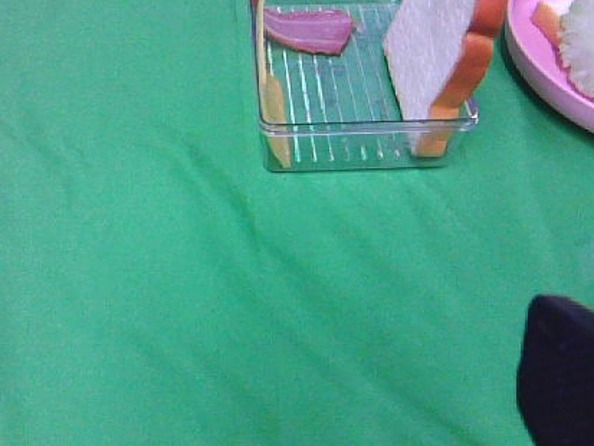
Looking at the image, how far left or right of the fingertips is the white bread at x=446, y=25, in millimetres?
right: 128 millimetres
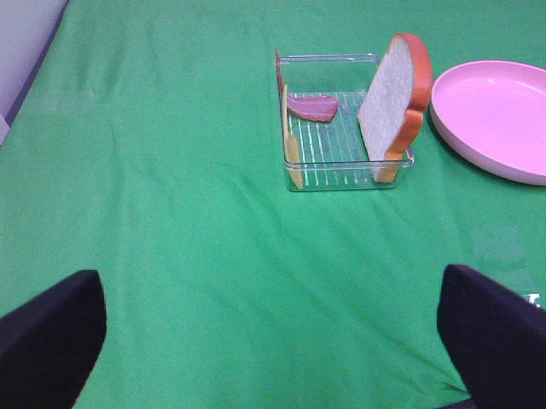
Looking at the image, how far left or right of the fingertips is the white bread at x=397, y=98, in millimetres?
right: 128 millimetres
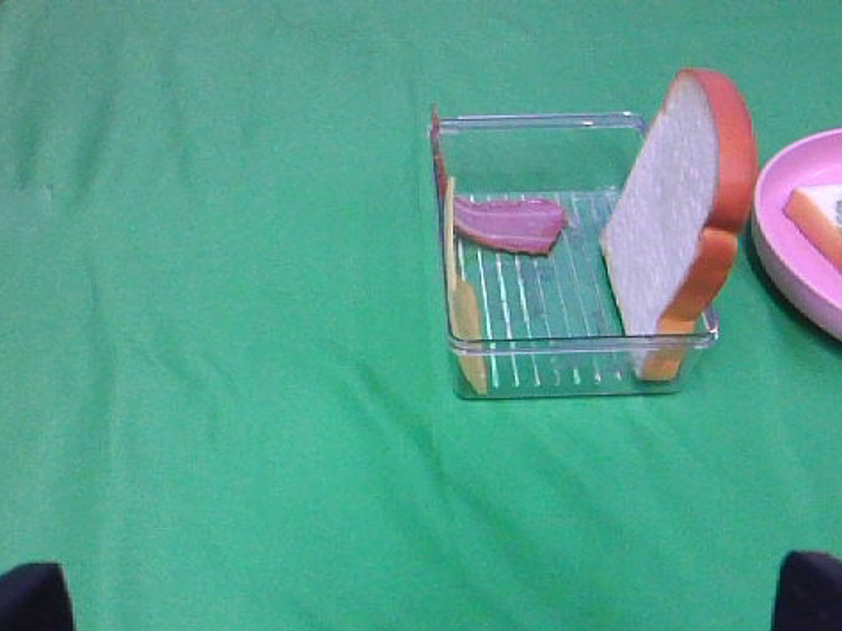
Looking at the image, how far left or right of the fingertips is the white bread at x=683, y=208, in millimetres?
right: 128 millimetres
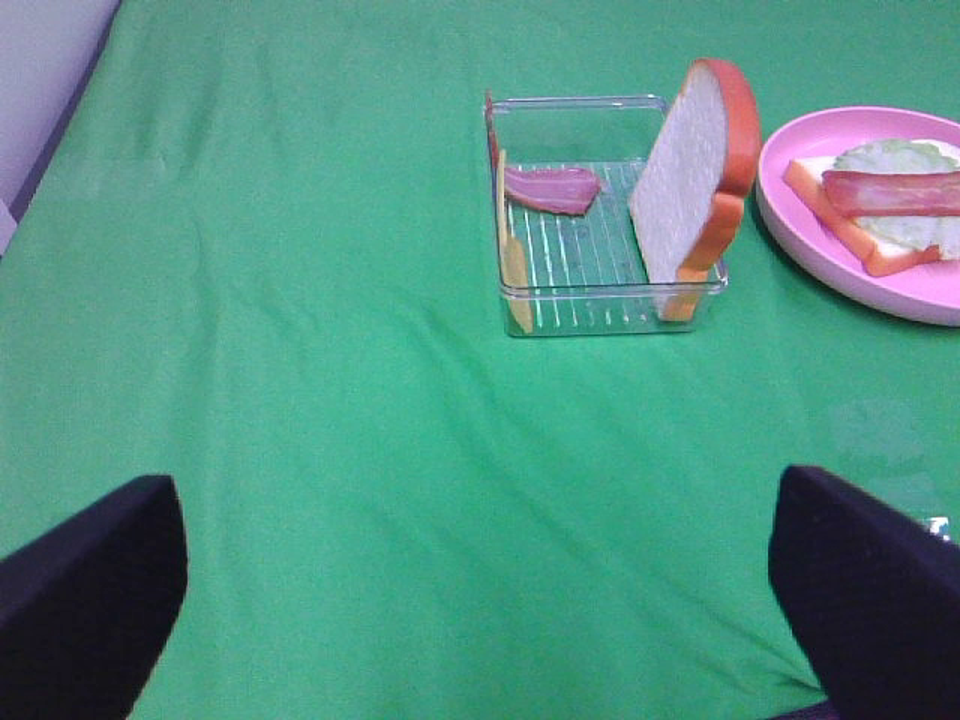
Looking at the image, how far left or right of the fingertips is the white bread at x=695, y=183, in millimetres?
right: 128 millimetres
